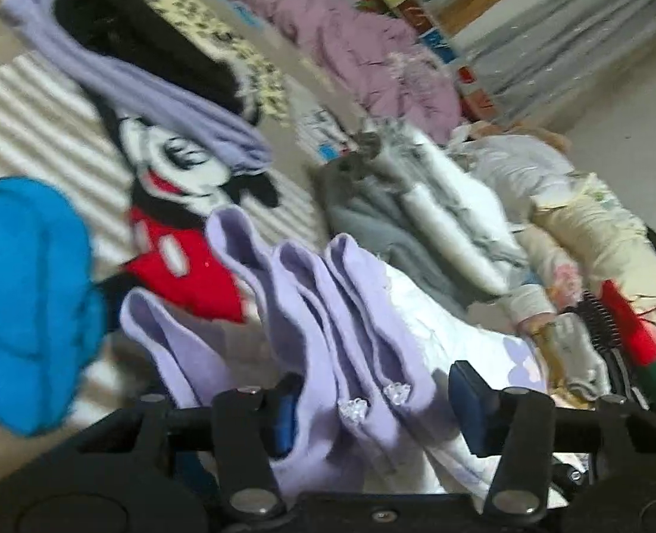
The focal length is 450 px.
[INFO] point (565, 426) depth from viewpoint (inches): 3.3
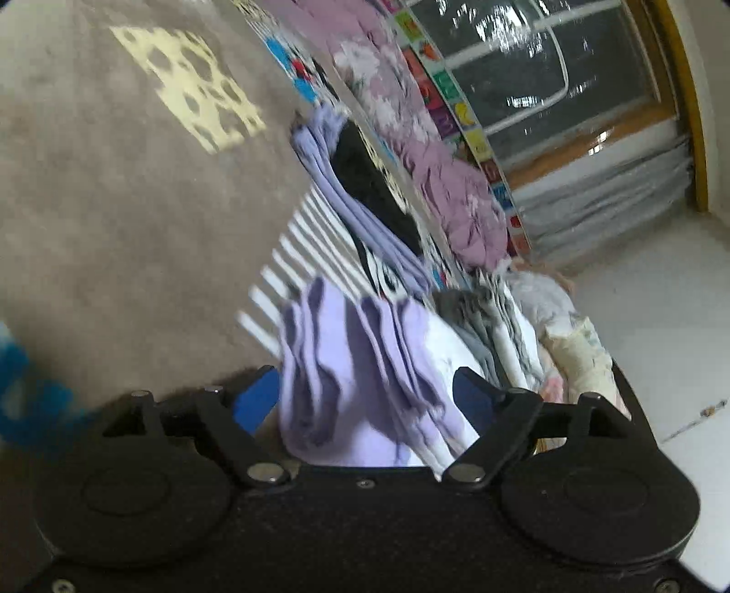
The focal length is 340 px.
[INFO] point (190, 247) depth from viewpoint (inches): 5.8
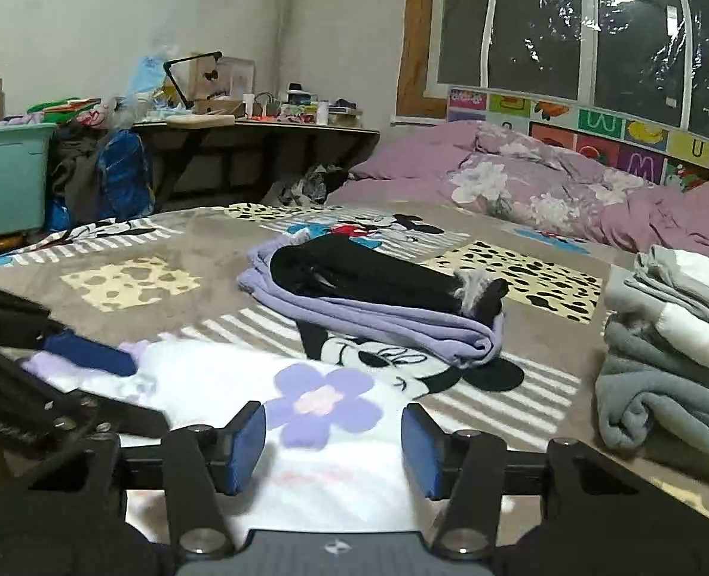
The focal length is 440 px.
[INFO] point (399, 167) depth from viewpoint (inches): 58.4
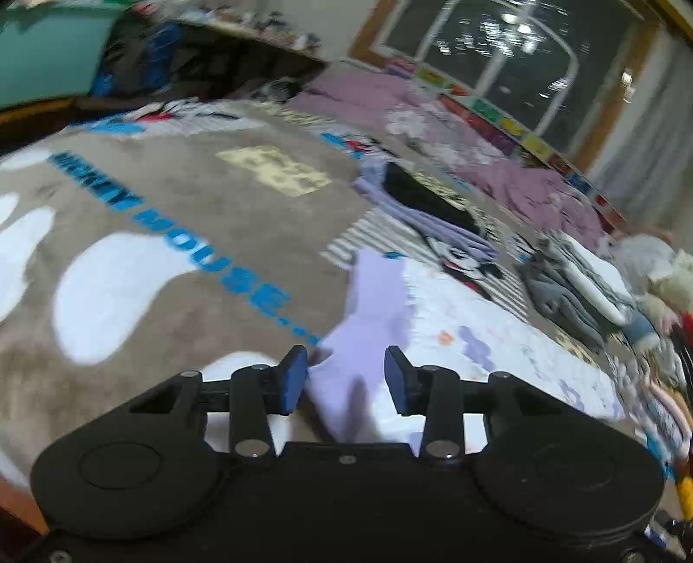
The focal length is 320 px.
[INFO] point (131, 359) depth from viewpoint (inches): 5.6
